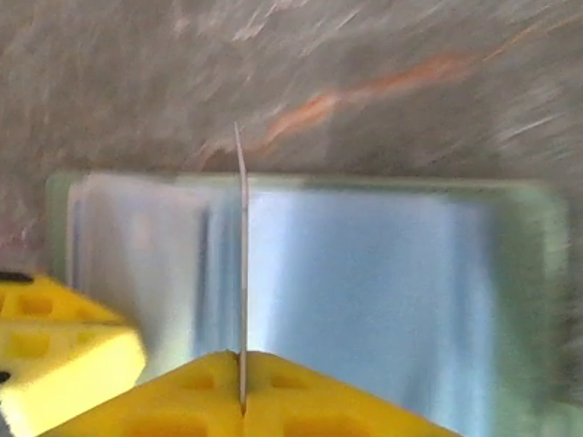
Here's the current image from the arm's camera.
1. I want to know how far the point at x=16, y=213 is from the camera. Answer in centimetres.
About 22.1 centimetres.
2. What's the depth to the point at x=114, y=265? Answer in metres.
That's 0.179 metres.
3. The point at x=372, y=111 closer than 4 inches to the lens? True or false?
false
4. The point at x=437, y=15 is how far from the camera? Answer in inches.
I'd estimate 5.0 inches.
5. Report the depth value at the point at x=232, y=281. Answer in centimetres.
Its depth is about 15.6 centimetres.
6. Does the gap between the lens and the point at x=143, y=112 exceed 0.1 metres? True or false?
true
